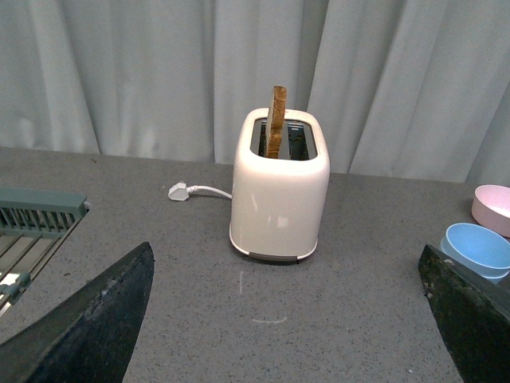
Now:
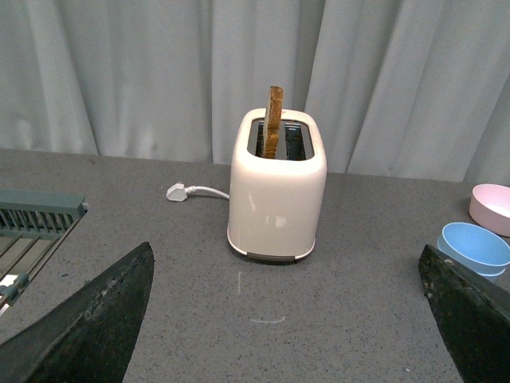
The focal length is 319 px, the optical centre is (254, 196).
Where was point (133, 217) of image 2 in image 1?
[135, 216]
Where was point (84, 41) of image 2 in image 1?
[86, 39]
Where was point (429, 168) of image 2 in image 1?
[432, 169]
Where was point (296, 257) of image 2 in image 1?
[299, 257]
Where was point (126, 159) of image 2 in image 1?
[128, 159]
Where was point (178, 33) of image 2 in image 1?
[181, 32]
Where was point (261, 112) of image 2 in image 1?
[264, 112]
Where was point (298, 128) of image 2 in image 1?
[301, 128]
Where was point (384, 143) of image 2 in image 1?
[386, 143]
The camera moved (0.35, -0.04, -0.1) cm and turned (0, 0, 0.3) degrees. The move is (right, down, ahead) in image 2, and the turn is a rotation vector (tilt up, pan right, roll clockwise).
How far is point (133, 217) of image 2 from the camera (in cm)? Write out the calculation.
Same point in image 1: (135, 216)
Lens distortion: small
Corrected for the turn = (135, 216) rotated by (0, 0, -0.3) degrees = (135, 217)
Shift in x = 135 − 133 = 2 px, too small to triangulate
Estimated depth ≈ 55.6 cm
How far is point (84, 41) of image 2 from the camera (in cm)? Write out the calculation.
Same point in image 1: (86, 39)
Lens distortion: small
Corrected for the turn = (86, 39) rotated by (0, 0, -0.3) degrees = (85, 40)
Shift in x = 85 − 84 = 1 px, too small to triangulate
Estimated depth ≈ 60.9 cm
